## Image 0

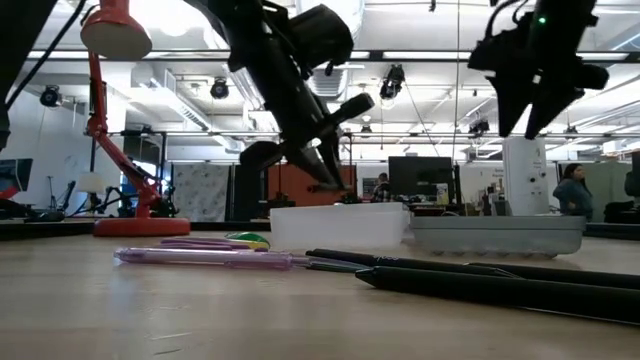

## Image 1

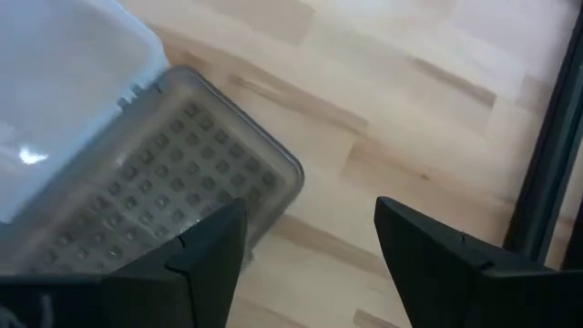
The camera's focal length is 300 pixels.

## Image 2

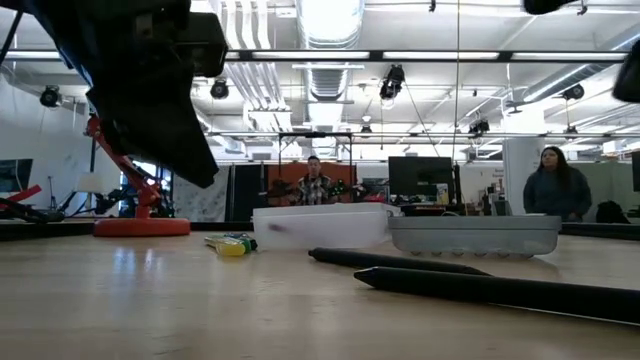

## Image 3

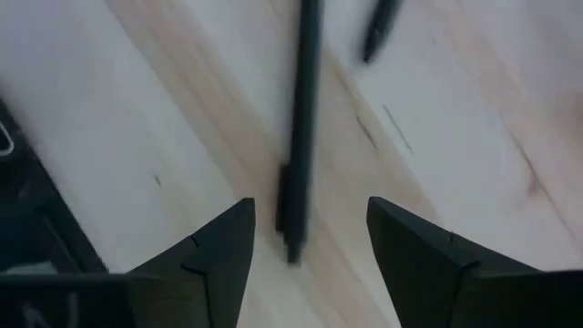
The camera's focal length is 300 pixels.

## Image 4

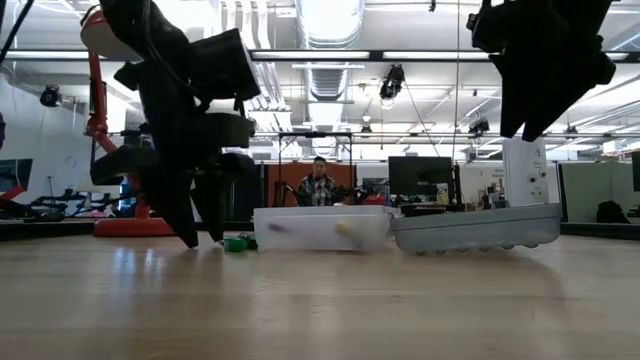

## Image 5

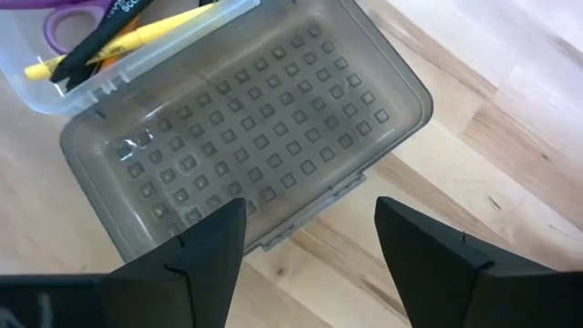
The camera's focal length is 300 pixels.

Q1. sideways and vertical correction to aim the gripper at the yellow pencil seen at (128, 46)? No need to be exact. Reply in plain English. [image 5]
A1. Pointing the fingers straight at the yellow pencil seen at (128, 46) calls for a shift of 12 cm left and 6 cm up.

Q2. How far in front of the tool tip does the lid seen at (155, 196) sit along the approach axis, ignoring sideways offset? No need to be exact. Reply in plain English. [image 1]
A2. The along-axis distance from the fingertips to the lid seen at (155, 196) works out to 11 cm.

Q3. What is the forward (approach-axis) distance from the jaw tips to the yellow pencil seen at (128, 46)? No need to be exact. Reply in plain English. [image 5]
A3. The approach-axis offset between the TCP and the yellow pencil seen at (128, 46) is 11 cm.

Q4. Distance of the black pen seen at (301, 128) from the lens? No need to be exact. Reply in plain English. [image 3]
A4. Seen from the camera, the black pen seen at (301, 128) lies at a depth of 12 cm.

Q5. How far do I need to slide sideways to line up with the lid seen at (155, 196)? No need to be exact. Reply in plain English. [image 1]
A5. The sideways correction needed to align the end effector with the lid seen at (155, 196) is 12 cm left.

